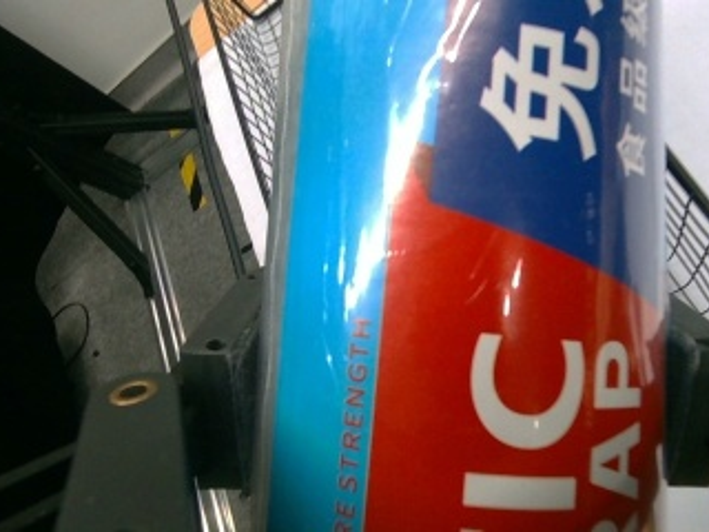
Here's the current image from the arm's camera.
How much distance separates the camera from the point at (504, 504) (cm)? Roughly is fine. about 6 centimetres
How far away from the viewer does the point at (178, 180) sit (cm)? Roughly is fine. about 132 centimetres
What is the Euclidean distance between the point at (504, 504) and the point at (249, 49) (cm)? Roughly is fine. about 39 centimetres
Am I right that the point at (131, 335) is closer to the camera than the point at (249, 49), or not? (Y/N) N
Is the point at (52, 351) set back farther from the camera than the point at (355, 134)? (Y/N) Y
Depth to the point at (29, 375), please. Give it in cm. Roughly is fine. about 122 centimetres
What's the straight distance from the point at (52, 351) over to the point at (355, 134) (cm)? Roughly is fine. about 148 centimetres
